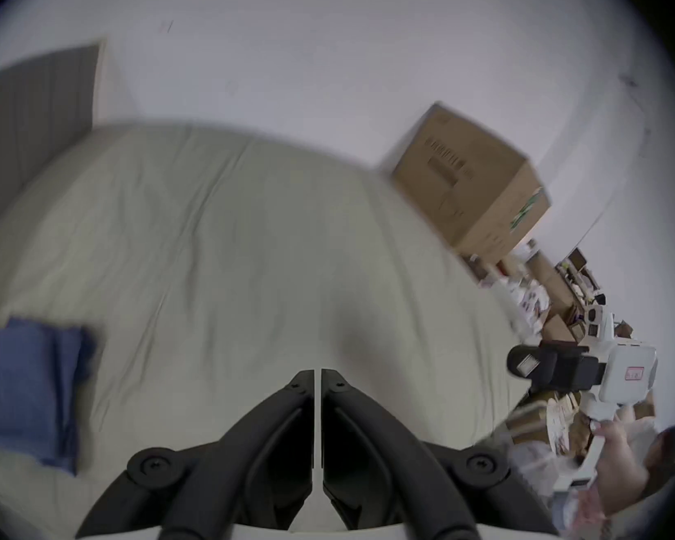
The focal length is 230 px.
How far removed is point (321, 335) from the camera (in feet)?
1.126

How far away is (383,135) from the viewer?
1051 mm

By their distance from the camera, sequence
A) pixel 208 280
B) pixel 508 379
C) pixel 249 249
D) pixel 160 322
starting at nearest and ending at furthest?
1. pixel 160 322
2. pixel 208 280
3. pixel 249 249
4. pixel 508 379

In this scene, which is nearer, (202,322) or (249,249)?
(202,322)

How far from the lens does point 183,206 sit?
0.372m

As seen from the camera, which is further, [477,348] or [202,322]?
[477,348]

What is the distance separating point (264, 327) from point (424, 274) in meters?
0.472

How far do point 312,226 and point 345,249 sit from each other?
0.297 feet

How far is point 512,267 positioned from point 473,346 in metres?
1.025

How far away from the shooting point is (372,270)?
51.4 cm

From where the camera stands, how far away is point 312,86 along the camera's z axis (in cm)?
76.9

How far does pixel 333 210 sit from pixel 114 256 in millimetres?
509

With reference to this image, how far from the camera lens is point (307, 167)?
72.5 centimetres

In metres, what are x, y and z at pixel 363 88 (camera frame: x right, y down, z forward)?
(0.134, -0.803, 0.831)

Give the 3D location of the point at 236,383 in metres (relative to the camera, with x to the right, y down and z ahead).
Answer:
(-0.119, 0.137, 0.239)

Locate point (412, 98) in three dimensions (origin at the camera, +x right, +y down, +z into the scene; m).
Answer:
(0.385, -0.839, 0.909)

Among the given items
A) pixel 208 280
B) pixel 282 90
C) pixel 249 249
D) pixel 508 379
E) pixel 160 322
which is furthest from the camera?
pixel 282 90

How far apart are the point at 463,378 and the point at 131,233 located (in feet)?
2.308

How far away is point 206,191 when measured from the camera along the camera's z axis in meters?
0.427

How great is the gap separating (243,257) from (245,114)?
77.7 centimetres

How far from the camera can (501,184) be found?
0.706m

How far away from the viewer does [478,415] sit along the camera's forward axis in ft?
1.242

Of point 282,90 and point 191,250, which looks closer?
point 191,250
